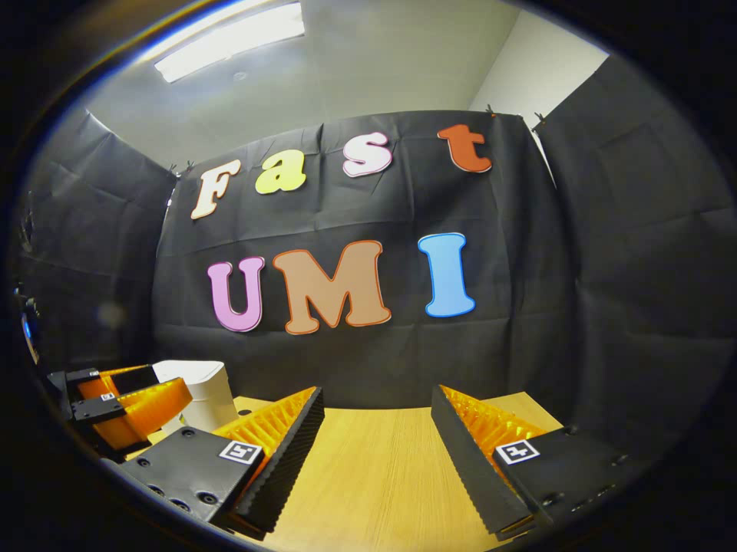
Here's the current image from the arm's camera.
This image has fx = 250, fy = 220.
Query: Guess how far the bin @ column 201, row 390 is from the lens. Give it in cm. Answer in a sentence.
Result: The bin @ column 201, row 390 is at a depth of 35.5 cm.
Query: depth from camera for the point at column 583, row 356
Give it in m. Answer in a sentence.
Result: The point at column 583, row 356 has a depth from the camera of 0.585 m.
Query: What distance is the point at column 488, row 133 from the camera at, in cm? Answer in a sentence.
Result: The point at column 488, row 133 appears at a camera distance of 84.7 cm.
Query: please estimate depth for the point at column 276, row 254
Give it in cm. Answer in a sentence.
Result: The distance from the camera to the point at column 276, row 254 is 83.7 cm.
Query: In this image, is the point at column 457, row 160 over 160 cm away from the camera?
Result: no
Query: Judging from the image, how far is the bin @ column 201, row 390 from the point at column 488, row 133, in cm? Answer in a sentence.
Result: Taking depth into account, the bin @ column 201, row 390 and the point at column 488, row 133 are 136.1 cm apart.
